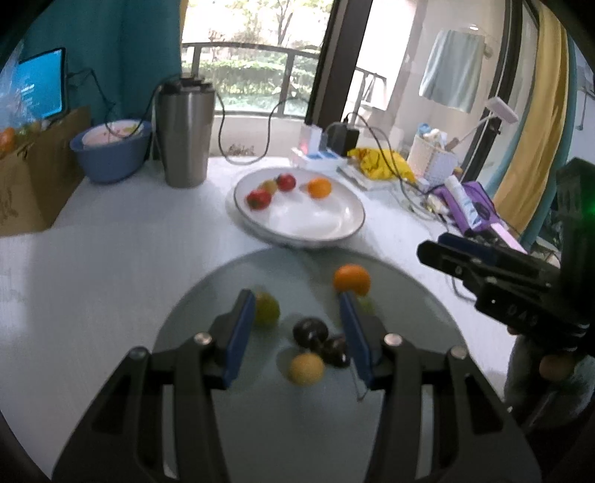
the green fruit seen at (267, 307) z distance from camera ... 17 centimeters
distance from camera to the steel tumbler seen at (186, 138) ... 27 centimeters
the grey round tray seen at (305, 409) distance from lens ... 13 centimeters
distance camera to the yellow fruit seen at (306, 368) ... 14 centimeters
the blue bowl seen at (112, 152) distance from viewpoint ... 24 centimeters
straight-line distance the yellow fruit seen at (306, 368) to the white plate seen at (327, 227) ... 20 centimeters
